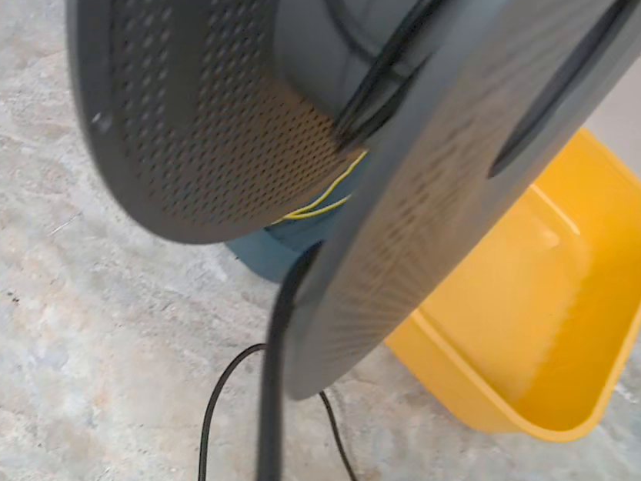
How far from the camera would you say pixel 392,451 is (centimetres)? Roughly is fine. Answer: 35 centimetres.
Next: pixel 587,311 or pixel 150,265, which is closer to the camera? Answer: Pixel 150,265.
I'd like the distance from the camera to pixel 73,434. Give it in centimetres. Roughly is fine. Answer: 28 centimetres.
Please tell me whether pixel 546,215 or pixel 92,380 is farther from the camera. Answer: Pixel 546,215.
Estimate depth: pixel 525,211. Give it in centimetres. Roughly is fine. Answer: 49 centimetres.
